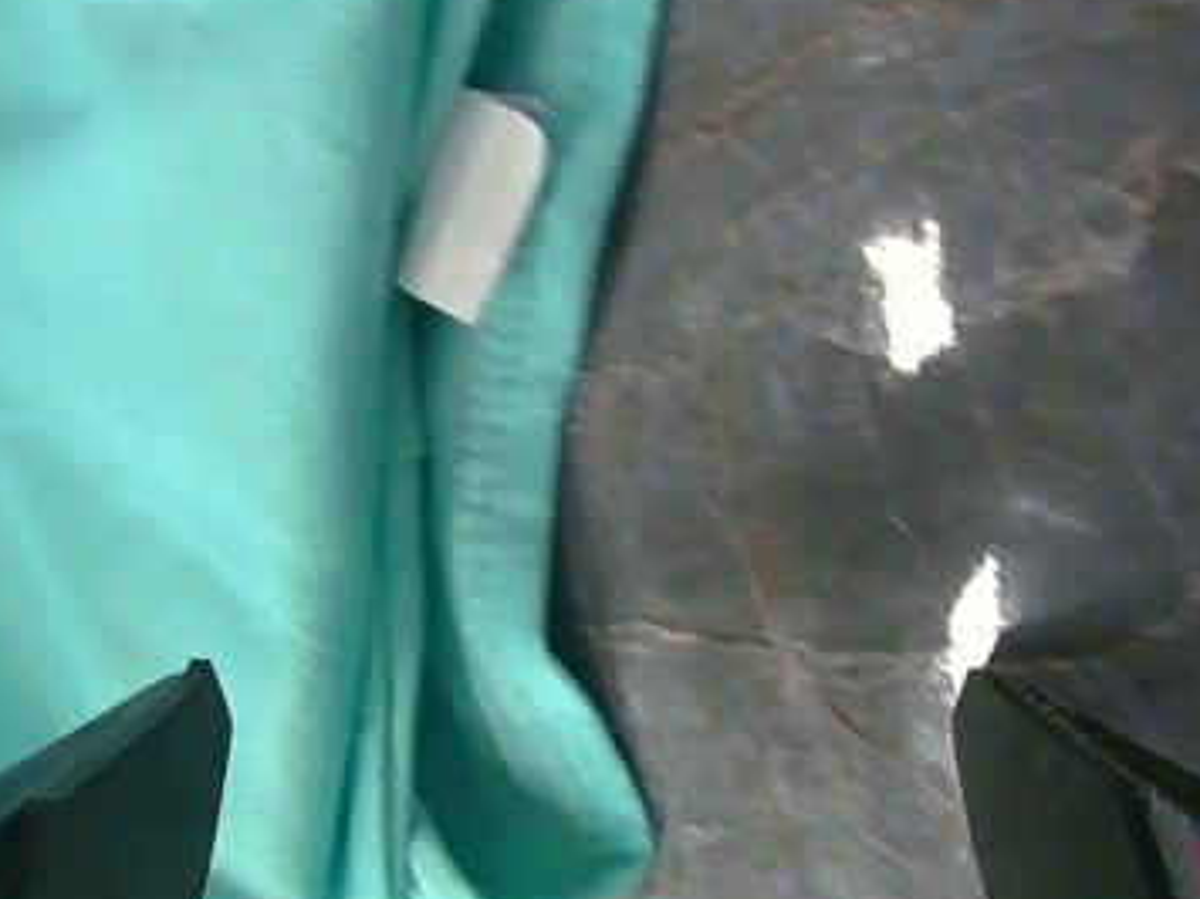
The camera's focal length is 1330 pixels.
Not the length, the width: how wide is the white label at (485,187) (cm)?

It measures about 1.3 cm.

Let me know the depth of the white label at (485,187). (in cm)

The white label at (485,187) sits about 15.8 cm away.

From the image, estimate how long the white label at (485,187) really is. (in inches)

About 1.0 in.

